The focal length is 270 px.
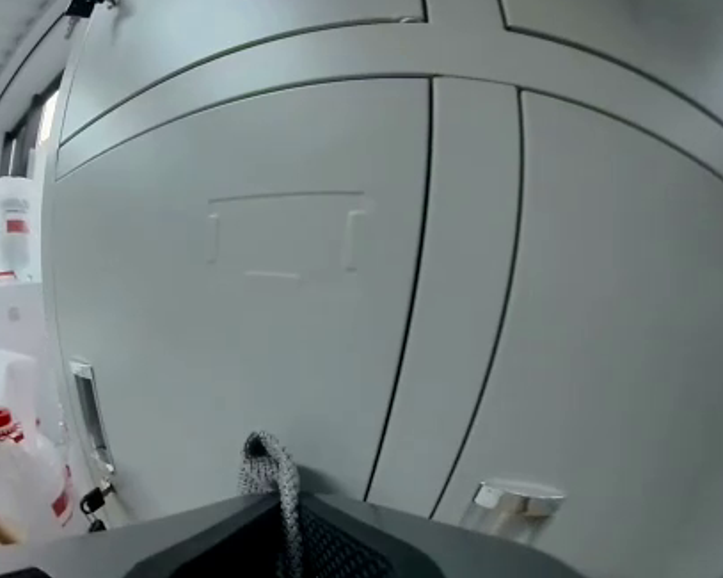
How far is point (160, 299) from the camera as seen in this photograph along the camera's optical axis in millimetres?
111

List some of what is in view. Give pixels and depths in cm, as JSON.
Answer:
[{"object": "metal handle", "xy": [516, 504], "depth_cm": 8.5}, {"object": "cloth", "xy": [269, 488], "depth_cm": 8.5}, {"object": "locker doors", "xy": [247, 255], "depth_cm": 10.2}]

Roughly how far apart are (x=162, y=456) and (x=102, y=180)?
0.181 m

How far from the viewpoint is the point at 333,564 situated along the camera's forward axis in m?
0.057

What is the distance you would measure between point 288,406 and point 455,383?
2.61 inches

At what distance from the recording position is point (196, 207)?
4.17 inches

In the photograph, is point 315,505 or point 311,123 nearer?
point 315,505

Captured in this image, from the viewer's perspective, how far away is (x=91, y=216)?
120mm

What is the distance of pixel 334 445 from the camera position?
9.8cm

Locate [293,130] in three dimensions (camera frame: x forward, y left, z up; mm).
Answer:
(98, 23, 62)

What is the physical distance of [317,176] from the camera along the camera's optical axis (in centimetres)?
9.7

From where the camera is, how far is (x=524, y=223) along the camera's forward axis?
0.286 ft

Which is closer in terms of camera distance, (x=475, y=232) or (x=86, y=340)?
(x=475, y=232)

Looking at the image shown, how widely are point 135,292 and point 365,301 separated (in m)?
0.121

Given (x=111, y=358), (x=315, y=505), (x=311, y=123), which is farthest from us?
(x=111, y=358)

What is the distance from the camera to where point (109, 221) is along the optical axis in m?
0.117

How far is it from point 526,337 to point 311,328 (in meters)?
0.076

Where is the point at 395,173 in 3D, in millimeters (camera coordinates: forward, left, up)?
(93, -12, 39)
